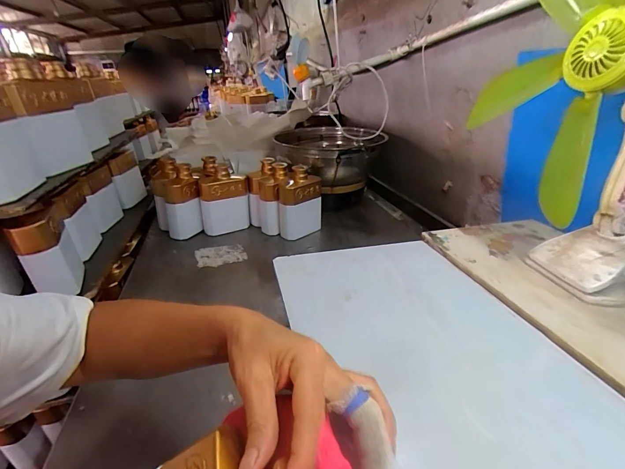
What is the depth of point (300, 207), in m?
0.757
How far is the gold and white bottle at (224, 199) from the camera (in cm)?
84.6
